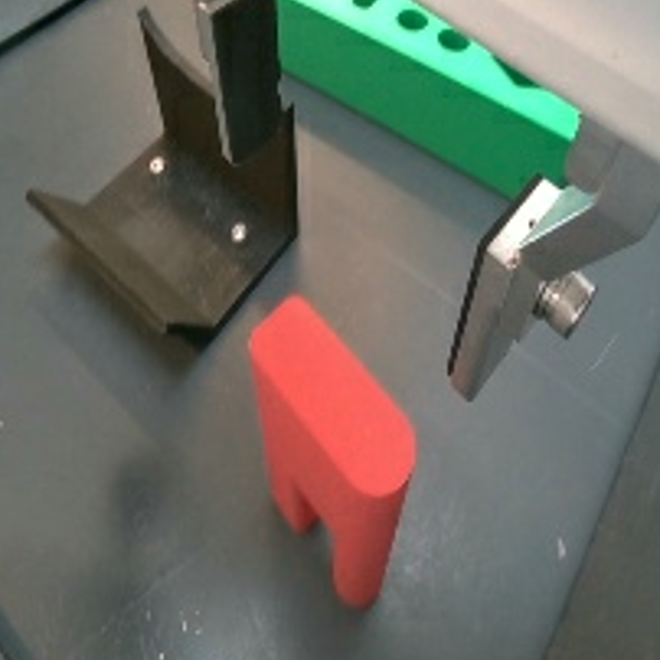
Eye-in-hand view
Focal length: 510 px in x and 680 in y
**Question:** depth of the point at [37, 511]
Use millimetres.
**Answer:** ~249 millimetres.

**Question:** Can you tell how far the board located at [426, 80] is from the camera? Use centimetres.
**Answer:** ~33.4 centimetres.

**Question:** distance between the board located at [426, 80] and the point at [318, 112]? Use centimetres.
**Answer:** ~8.7 centimetres.

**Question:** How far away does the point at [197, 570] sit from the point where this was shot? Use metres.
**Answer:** ~0.237 metres.

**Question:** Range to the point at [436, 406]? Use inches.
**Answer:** ~10.9 inches.

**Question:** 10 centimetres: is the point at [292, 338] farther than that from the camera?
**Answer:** Yes.

